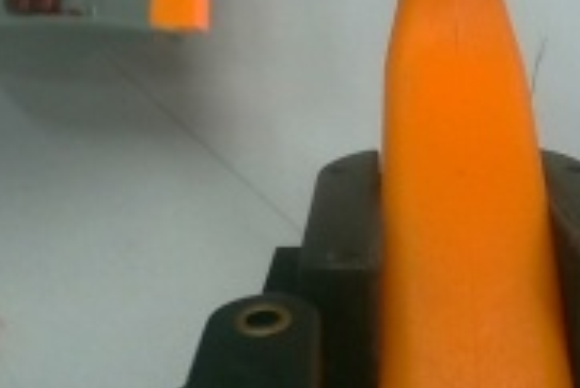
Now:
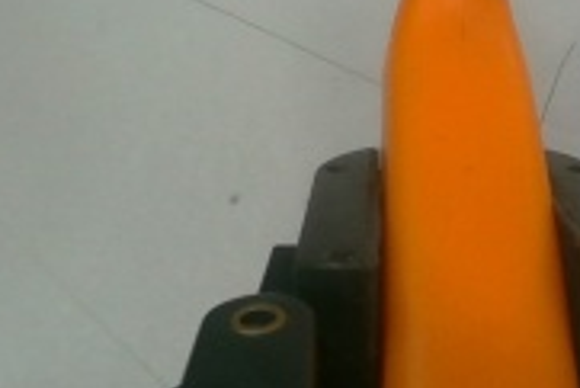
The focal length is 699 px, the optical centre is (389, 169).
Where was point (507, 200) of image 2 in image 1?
moved
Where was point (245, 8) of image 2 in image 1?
hidden
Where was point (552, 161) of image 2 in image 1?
on the gripper
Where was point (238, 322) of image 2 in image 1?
on the gripper
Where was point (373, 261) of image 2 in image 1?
on the gripper
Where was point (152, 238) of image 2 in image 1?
out of view
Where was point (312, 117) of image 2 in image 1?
out of view
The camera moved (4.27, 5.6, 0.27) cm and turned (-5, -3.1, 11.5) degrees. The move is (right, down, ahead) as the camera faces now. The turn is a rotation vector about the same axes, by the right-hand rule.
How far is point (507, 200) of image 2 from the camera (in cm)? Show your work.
Match in image 1: it moved, so can't triangulate
Depth by eye ≈ 8.8 cm
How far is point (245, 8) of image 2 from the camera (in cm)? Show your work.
Match in image 1: hidden, so can't triangulate
Depth by eye ≈ 22.0 cm
